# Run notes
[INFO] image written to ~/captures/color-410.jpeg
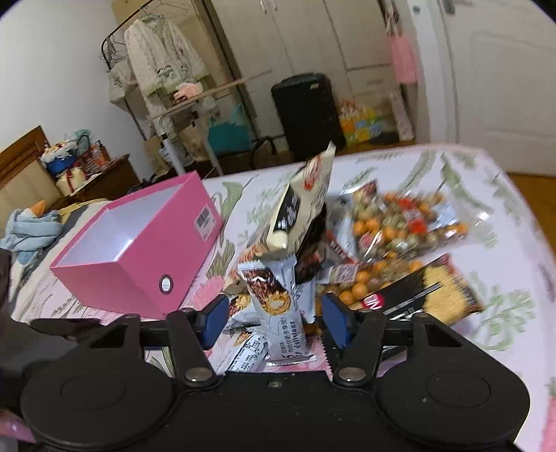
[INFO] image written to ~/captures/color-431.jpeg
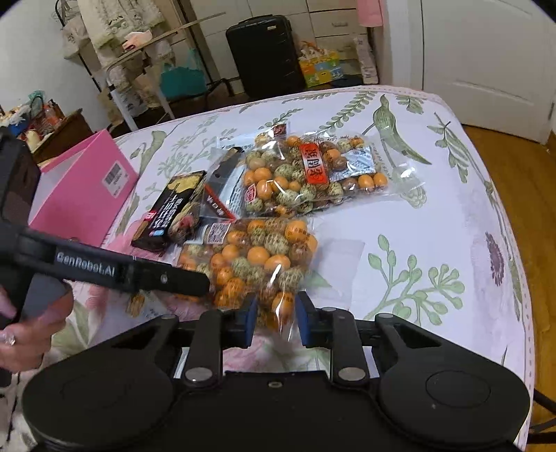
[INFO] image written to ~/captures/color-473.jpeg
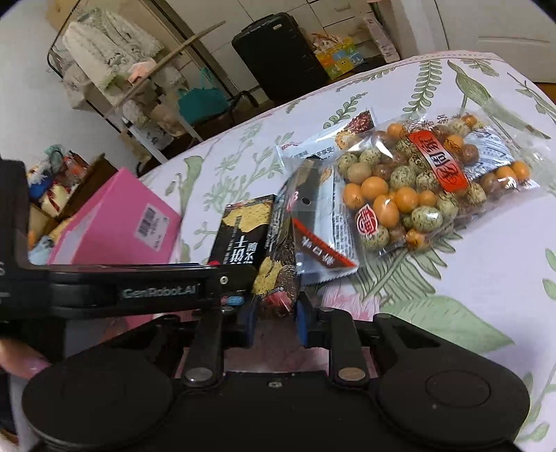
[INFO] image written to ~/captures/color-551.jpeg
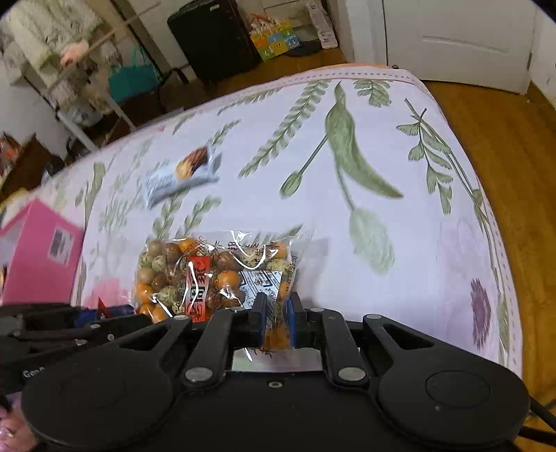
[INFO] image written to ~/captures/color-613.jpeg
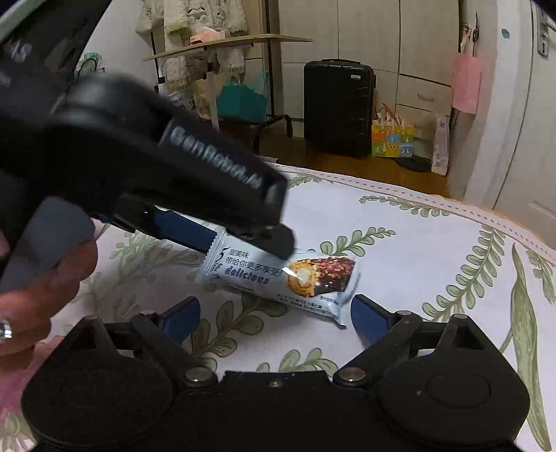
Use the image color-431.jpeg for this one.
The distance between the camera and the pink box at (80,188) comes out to 10.7 inches.
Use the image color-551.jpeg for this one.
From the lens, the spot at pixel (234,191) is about 9.9 inches away.
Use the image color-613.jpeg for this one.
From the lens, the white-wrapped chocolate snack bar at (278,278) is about 5.8 inches away.
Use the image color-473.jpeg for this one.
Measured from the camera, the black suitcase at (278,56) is 45.6 inches away.
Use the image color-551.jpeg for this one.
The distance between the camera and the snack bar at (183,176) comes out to 10.2 inches.
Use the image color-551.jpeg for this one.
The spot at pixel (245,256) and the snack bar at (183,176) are 5.5 inches apart.
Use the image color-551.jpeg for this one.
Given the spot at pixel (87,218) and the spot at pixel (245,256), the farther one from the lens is the spot at pixel (87,218).
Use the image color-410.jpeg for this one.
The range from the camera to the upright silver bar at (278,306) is 7.6 inches.
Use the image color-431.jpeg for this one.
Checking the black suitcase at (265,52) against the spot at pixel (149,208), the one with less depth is the spot at pixel (149,208).
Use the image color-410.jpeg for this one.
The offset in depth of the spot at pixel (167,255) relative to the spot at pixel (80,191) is -32.3 inches.
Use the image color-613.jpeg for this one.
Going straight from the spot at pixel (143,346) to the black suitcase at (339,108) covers 54.6 inches.
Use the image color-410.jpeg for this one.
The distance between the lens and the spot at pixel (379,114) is 59.9 inches.
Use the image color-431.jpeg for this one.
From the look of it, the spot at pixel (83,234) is 11.0 inches from the camera.
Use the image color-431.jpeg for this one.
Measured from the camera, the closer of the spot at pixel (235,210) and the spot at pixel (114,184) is the spot at pixel (235,210).
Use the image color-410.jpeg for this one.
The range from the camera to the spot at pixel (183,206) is 13.8 inches.
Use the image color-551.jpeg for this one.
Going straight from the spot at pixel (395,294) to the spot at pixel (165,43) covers 69.4 inches.
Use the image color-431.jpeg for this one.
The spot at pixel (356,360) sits 2.4 inches from the camera.
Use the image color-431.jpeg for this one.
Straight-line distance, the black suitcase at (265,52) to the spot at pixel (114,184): 52.7 inches.
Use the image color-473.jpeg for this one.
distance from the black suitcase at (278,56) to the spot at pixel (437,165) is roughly 55.3 inches
